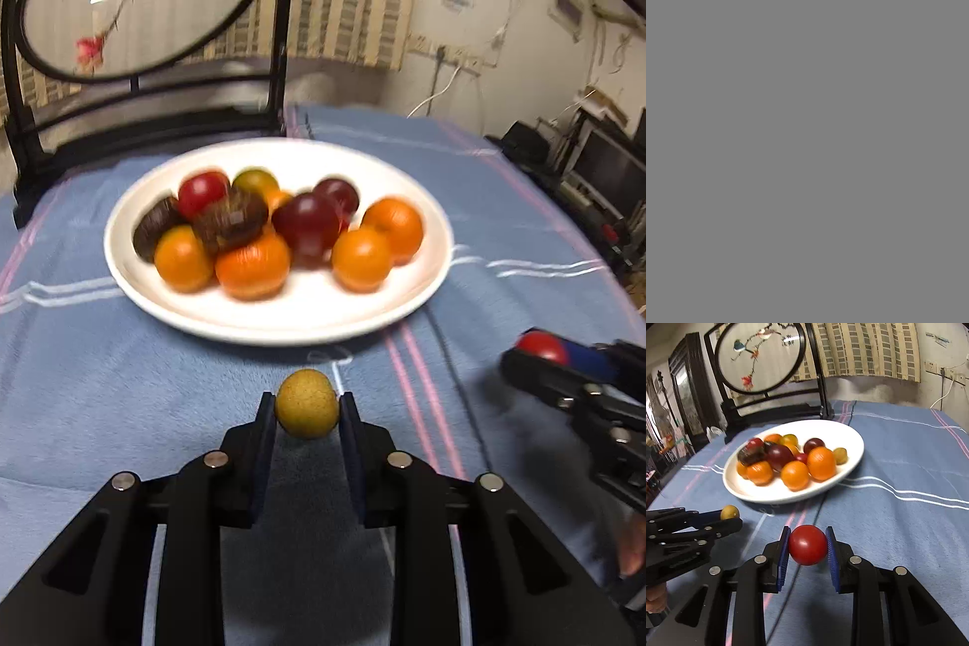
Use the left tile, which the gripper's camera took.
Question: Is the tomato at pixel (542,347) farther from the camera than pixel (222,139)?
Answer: No

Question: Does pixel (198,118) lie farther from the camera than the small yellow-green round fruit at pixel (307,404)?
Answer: Yes

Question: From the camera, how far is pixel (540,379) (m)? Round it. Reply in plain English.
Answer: The z-distance from the camera to pixel (540,379) is 0.10 m.

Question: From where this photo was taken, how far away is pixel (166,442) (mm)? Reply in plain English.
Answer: The distance from the camera to pixel (166,442) is 126 mm.

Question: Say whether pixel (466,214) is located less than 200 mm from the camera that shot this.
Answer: No

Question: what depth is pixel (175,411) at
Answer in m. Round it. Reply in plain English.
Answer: In this image, the depth of pixel (175,411) is roughly 0.14 m.

